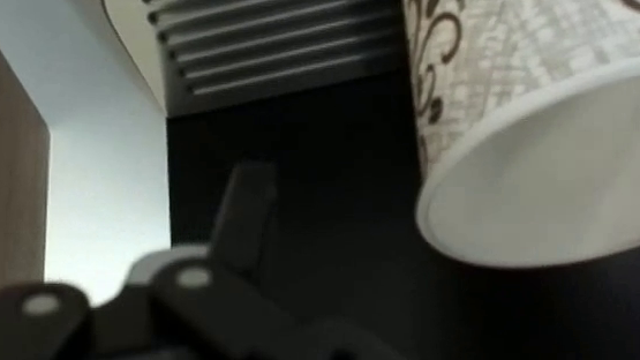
Q1. What's the spatial distance between pixel (525, 237) and pixel (295, 112) (inches)?
A1. 5.3 inches

Q2. What's the spatial distance between pixel (381, 347) and pixel (266, 343) (inches)?
A2. 0.5 inches

Q3. What's the spatial distance between pixel (145, 37) and pixel (28, 114) (inches)?
A3. 4.1 inches

